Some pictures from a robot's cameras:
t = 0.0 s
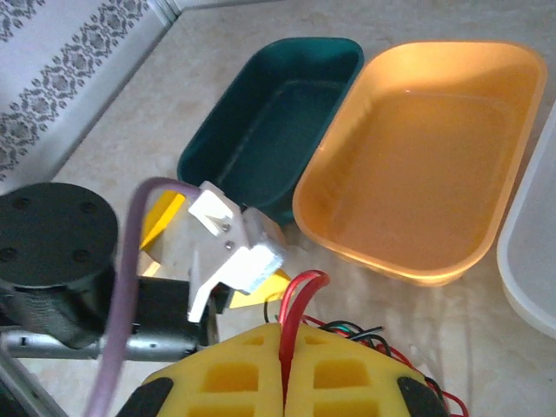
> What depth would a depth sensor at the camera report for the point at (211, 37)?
Approx. 65.9cm.
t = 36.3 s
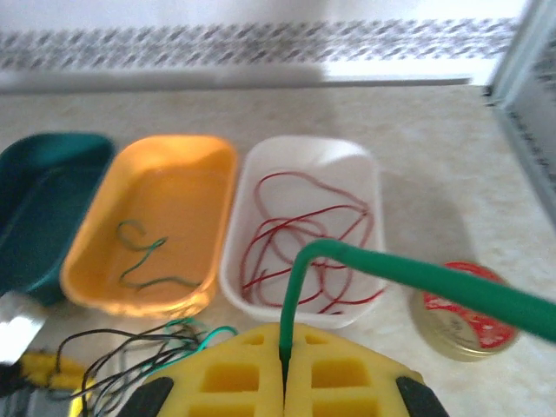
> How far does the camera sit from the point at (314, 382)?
Approx. 7.0cm.
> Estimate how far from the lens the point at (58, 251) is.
Approx. 43.6cm.
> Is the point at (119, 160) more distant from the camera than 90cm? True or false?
False.
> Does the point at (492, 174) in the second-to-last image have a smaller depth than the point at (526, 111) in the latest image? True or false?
True.
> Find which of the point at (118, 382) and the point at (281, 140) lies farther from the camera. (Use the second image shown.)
The point at (281, 140).
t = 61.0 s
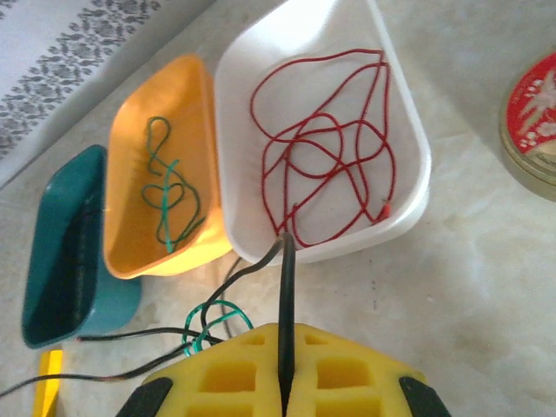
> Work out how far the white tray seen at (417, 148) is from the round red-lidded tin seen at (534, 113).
Approx. 7.2cm.
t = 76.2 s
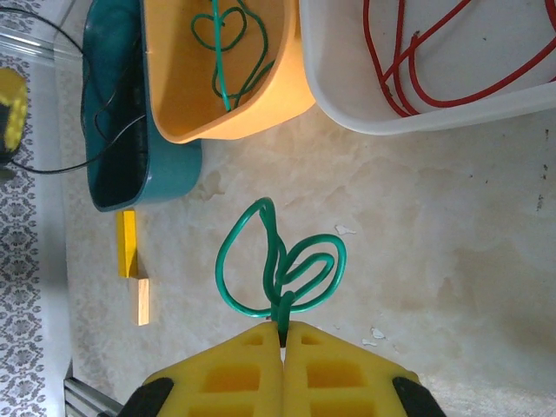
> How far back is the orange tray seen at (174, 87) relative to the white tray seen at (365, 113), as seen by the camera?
Approx. 13.1cm.
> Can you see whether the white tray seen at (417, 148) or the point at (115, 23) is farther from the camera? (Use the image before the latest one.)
The point at (115, 23).
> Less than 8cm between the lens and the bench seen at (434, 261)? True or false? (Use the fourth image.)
False.
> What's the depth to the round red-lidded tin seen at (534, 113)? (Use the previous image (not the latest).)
Approx. 20.4cm.
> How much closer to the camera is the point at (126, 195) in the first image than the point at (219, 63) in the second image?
10.7cm.
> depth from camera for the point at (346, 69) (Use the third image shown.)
Approx. 33.4cm.
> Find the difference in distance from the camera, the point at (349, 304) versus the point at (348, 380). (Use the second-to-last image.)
Approx. 20.0cm.
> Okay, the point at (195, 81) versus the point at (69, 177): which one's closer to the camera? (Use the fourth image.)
The point at (195, 81).
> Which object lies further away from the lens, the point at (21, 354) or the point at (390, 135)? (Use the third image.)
The point at (21, 354).
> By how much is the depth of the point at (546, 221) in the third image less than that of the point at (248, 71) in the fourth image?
8.1cm.
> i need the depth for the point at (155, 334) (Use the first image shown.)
Approx. 21.2cm.
